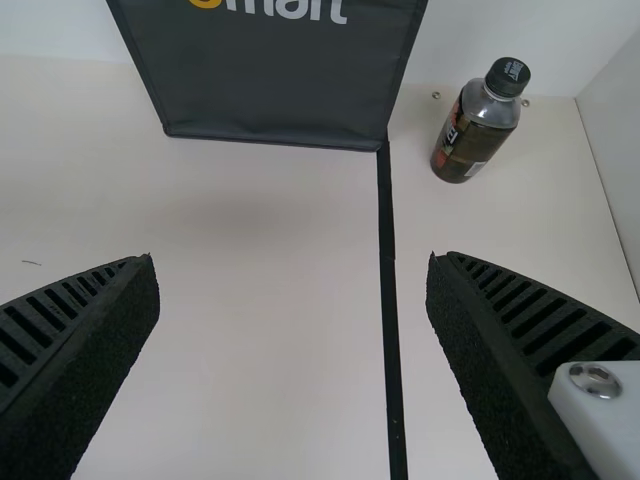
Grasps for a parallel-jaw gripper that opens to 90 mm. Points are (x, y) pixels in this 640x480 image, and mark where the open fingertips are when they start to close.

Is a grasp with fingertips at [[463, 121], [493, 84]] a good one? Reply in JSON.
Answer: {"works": false, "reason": "finger_hits_object"}

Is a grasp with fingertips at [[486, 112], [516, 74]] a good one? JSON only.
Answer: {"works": true}

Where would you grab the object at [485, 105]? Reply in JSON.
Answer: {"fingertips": [[462, 85], [534, 111]]}

